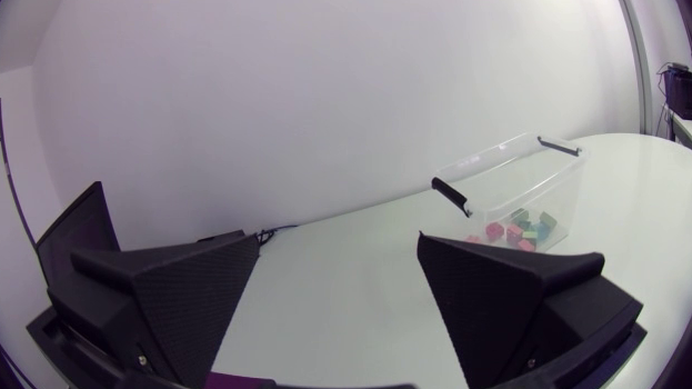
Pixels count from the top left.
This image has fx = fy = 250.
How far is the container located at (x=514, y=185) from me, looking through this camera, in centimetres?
45.9 centimetres
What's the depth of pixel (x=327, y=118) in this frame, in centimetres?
70.4 centimetres
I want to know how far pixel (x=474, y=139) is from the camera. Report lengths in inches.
27.9 inches
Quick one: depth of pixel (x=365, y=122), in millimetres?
706 millimetres
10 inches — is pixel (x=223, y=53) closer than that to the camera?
no
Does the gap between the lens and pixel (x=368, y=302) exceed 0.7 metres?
no
